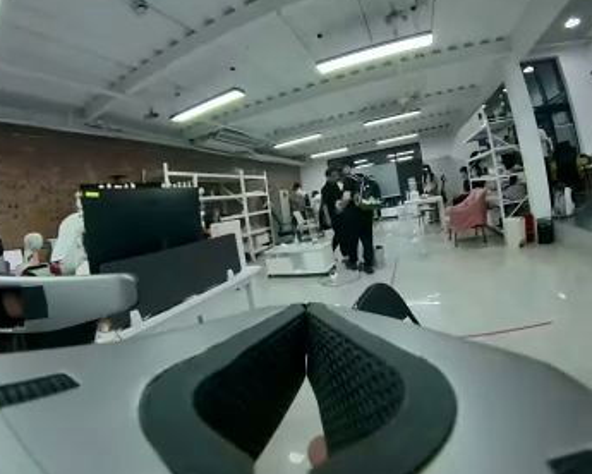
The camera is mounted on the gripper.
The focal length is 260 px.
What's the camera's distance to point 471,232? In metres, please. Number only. 4.507
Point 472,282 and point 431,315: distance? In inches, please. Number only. 32.1
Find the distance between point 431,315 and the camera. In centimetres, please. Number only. 212.1
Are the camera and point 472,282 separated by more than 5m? No
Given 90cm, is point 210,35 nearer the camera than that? No
